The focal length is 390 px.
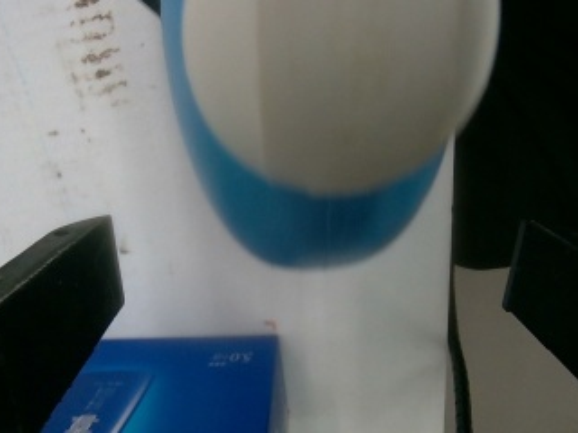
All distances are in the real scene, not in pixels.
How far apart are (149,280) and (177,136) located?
0.124 meters

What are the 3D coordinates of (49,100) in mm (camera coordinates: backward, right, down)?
(-276, -174, -85)

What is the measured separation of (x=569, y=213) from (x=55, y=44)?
1.531 ft

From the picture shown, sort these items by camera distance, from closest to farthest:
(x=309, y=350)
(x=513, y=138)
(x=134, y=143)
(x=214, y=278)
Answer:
1. (x=134, y=143)
2. (x=214, y=278)
3. (x=309, y=350)
4. (x=513, y=138)

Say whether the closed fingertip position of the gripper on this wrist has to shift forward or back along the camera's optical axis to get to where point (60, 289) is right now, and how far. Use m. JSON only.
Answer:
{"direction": "back", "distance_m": 0.044}

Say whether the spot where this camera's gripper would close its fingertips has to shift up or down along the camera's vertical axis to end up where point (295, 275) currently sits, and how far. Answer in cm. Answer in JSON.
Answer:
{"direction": "down", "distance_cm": 4.0}

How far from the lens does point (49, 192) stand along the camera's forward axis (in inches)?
11.76

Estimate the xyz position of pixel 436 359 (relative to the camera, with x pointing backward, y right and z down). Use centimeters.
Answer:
(-34.0, 12.6, 12.3)

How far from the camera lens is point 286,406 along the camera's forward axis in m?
0.350

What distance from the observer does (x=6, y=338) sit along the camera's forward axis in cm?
5.8

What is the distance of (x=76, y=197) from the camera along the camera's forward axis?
30.0cm

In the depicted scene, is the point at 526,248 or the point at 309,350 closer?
the point at 526,248

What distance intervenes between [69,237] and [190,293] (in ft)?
0.843

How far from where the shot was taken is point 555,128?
363 millimetres

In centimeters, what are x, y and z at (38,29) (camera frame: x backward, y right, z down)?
(-26.0, -17.2, -12.9)

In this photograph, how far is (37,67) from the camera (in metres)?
0.269

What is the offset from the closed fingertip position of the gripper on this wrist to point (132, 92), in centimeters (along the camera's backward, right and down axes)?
(-15.9, -11.6, -9.5)

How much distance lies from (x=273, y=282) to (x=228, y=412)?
0.333ft

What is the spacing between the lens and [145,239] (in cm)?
31.0

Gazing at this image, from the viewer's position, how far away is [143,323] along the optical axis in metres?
0.336

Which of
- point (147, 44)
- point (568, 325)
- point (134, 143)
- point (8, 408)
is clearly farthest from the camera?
point (134, 143)

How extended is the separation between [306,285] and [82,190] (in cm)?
19.2

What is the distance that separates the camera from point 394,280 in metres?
0.315

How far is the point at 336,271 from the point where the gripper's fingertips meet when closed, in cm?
20.6

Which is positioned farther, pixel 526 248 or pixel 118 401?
pixel 118 401

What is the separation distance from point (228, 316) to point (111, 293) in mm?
252
